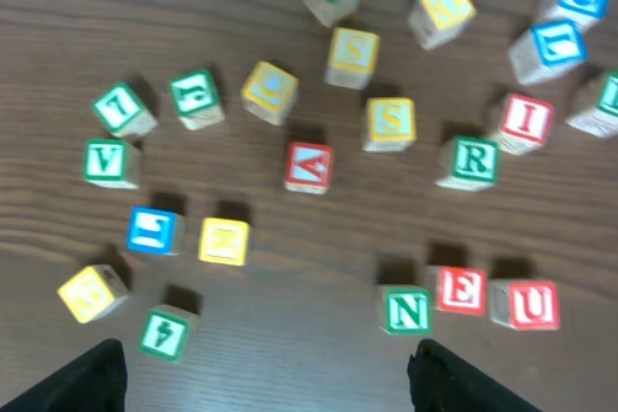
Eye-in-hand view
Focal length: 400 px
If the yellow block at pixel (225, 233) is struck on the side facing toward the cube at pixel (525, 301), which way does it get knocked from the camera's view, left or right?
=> left
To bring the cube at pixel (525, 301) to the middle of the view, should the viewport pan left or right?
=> right
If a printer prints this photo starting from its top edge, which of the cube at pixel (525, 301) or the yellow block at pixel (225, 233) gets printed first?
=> the yellow block
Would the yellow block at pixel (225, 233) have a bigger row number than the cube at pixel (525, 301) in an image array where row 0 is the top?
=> no
